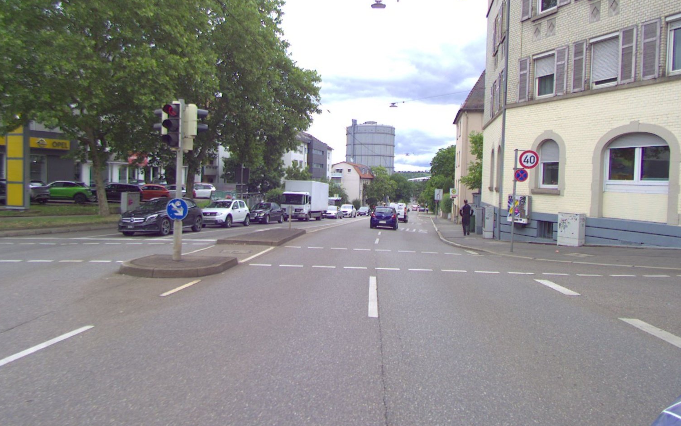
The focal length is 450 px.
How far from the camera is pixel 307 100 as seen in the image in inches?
1284

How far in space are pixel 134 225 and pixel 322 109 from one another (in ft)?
67.4

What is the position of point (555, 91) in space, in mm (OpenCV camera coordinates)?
(7820, -4276, 16670)

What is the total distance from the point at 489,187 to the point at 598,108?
9046 millimetres

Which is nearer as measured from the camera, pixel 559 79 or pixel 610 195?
pixel 610 195

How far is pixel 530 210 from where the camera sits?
17.3 metres

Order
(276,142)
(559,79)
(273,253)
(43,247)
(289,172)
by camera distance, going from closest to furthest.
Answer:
(273,253) < (43,247) < (559,79) < (276,142) < (289,172)

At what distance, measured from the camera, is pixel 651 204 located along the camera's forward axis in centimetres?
1387

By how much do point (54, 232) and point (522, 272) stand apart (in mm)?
18379

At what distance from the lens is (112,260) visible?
984 centimetres

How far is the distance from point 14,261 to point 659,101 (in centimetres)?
1728

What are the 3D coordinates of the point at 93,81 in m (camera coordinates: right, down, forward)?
(-10.30, -5.25, 17.91)

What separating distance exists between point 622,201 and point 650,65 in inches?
156

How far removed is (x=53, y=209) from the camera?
88.0 ft

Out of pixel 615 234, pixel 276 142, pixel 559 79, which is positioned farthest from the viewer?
pixel 276 142

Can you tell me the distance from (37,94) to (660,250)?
22.4 m

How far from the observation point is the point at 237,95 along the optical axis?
28.3m

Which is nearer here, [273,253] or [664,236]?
[273,253]

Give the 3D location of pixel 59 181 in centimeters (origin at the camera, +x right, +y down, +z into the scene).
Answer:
(-1918, -202, 2955)

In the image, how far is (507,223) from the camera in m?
18.7

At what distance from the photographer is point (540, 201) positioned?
17197mm

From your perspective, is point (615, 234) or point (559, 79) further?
point (559, 79)

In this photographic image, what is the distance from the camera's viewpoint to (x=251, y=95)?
27.9 m
